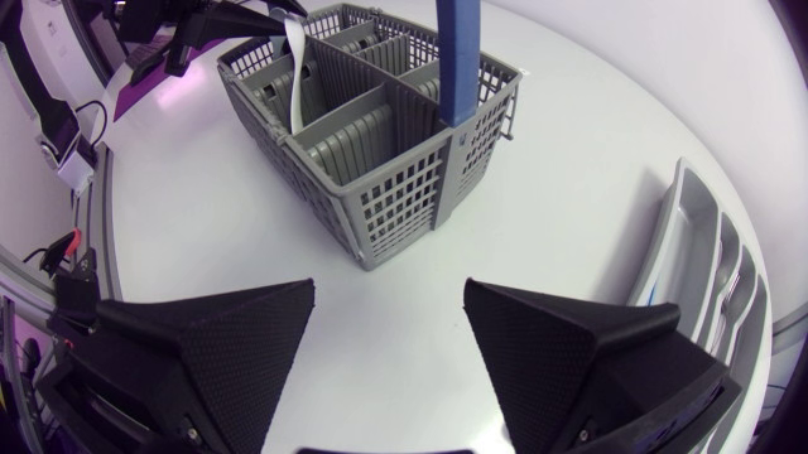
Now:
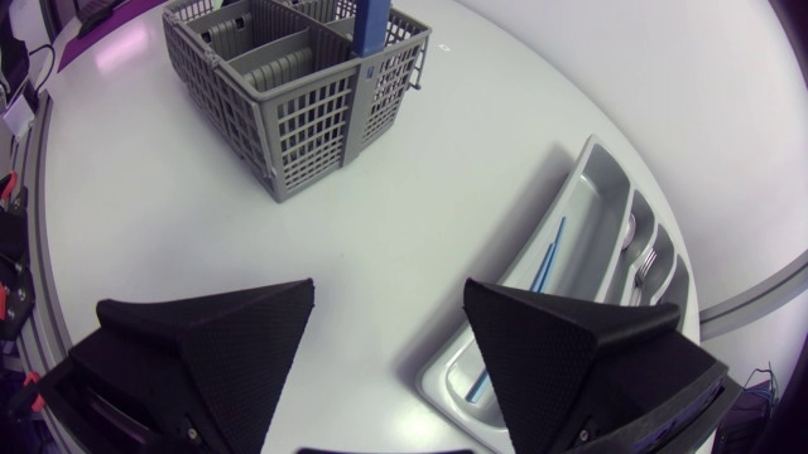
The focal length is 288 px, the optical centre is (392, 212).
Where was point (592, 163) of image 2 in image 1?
[684, 189]
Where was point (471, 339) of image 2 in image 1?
hidden
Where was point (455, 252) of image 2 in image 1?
hidden
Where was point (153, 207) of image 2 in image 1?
[228, 272]
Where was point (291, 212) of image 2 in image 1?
[382, 281]
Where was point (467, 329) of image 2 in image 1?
hidden
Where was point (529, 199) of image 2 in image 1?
[627, 237]
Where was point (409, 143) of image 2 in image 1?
[504, 187]
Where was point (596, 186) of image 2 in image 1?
[686, 211]
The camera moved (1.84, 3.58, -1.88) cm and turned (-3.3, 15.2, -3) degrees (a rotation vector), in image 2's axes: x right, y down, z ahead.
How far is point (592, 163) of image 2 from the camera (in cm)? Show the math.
Same point in image 1: (684, 189)
Lens distortion: too large to triangulate
Depth ≈ 31.1 cm
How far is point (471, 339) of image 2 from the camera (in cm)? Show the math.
Same point in image 1: hidden, so can't triangulate
Depth ≈ 17.0 cm
